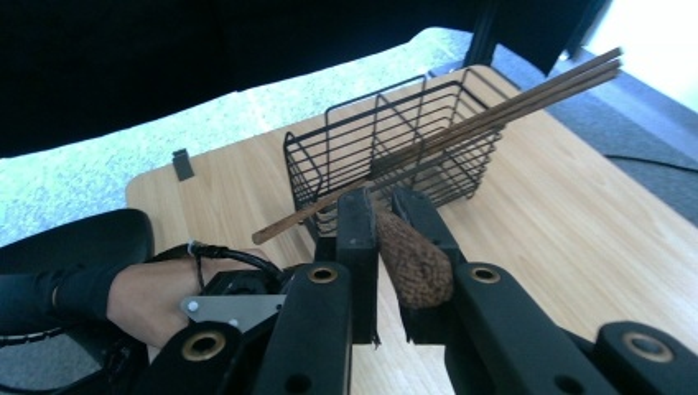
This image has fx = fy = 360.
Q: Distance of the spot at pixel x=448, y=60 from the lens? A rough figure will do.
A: Approximately 1.7 m.
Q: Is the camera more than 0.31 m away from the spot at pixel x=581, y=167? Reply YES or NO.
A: YES.
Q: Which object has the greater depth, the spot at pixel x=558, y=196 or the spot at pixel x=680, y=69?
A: The spot at pixel x=680, y=69.
